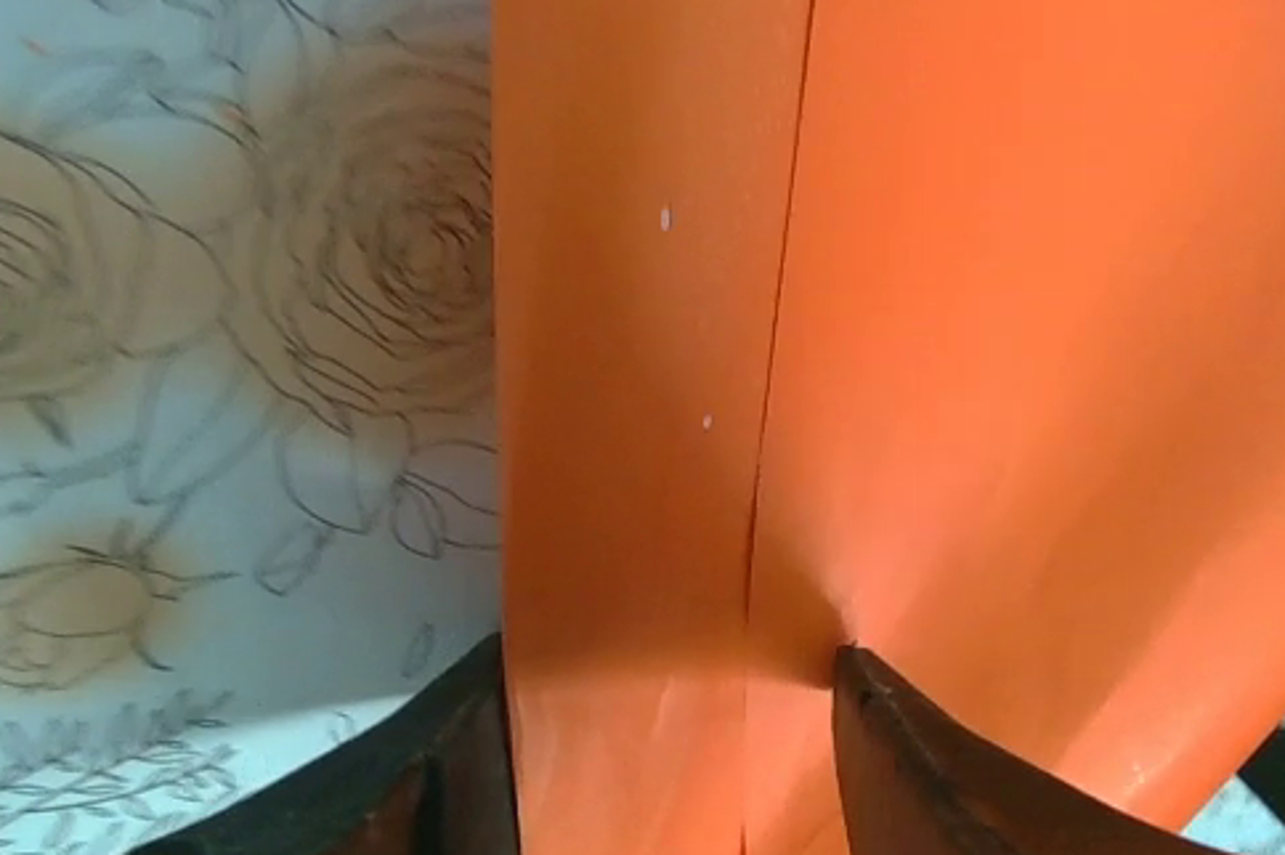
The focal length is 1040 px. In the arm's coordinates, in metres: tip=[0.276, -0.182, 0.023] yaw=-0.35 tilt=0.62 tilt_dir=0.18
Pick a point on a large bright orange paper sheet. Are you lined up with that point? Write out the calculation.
Large bright orange paper sheet: pixel (1145, 367)
Where the gripper would land if lowered straight down: (680, 661)
Offset right in the image ≈ 0.079 m
Offset up in the image ≈ 0.030 m
Image right, in the arm's axes = (cos(yaw), sin(yaw)) = (cos(-0.35), sin(-0.35)) = (0.939, -0.343)
Image up, in the arm's axes = (-sin(yaw), cos(yaw)) = (0.343, 0.939)
Move = offset right · image right + offset up · image up = 0.079 · (0.939, -0.343) + 0.030 · (0.343, 0.939) = (0.084, 0.001) m
New position = tip + move = (0.276, -0.182) + (0.084, 0.001) = (0.360, -0.181) m
Length of the move = √(0.084² + 0.001²) = 0.084 m
Lined up (within 0.02 m)? 0.084 ≥ 0.02, so no
